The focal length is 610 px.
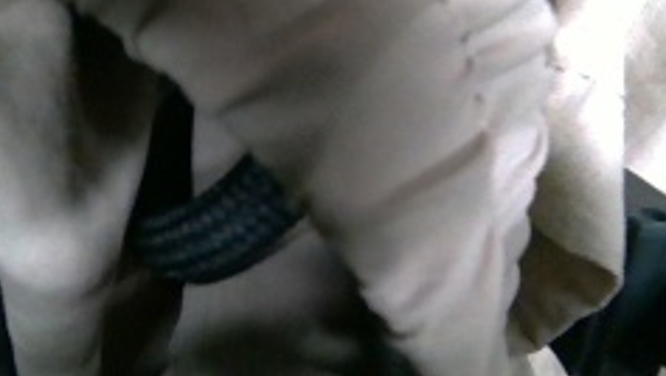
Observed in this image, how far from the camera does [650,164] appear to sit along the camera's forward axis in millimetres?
120

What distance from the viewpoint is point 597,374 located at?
0.087 meters

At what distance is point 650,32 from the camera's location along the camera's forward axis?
0.442ft

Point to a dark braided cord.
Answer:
[220,228]

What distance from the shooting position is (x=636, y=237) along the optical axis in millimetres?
81

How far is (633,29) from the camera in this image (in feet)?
0.436

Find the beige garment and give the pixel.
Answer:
(352, 26)

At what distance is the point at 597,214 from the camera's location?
80 millimetres
